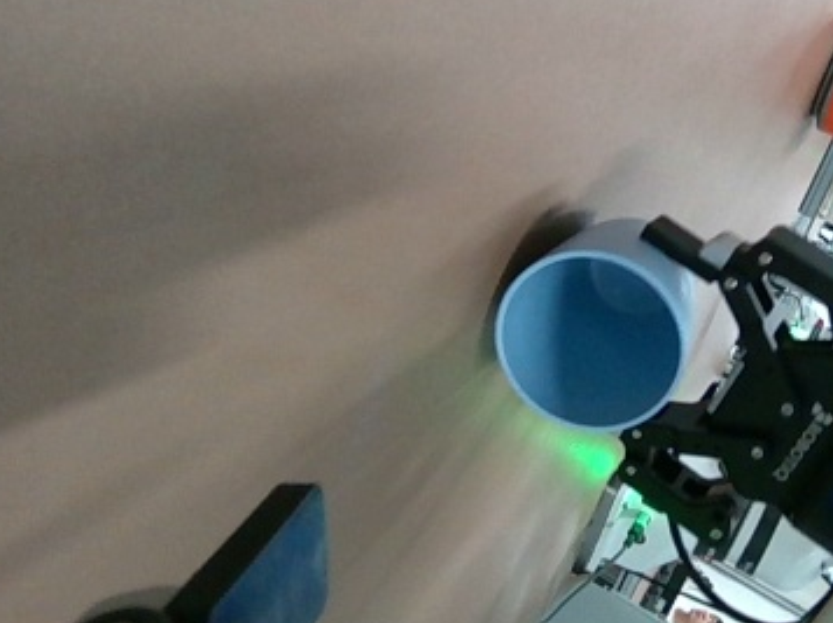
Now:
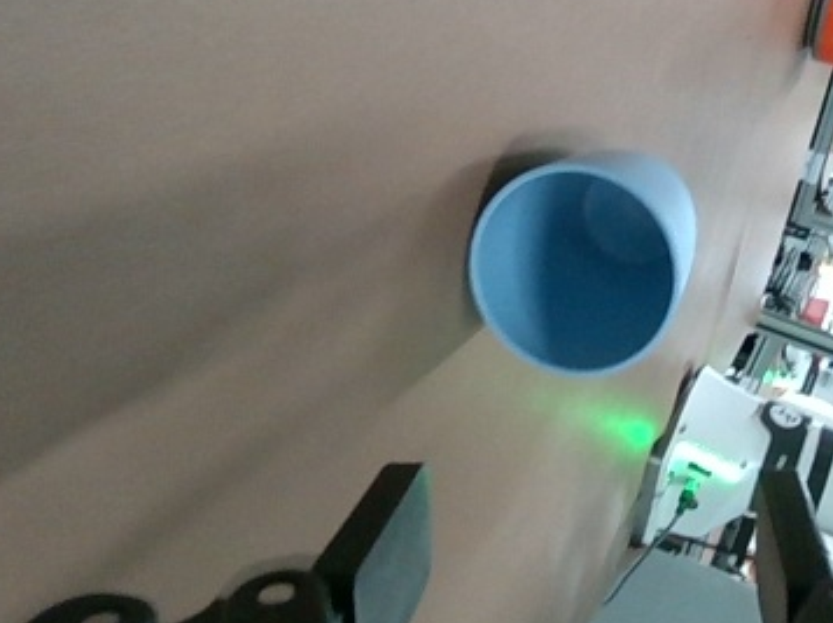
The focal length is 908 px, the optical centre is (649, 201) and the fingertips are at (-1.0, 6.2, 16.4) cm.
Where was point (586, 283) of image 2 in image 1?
[588, 335]
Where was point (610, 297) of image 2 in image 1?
[607, 353]
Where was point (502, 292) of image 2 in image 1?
[521, 353]
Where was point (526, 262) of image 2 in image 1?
[543, 324]
